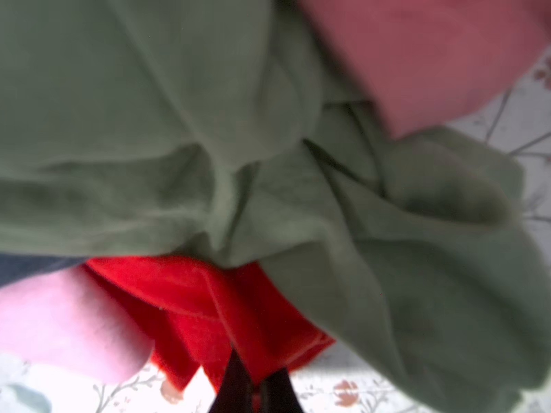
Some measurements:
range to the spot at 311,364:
10.8cm
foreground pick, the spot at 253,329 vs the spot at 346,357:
the spot at 253,329
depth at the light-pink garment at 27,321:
6.5cm
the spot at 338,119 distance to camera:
6.2cm
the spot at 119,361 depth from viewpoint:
7.5cm
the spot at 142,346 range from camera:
8.1cm
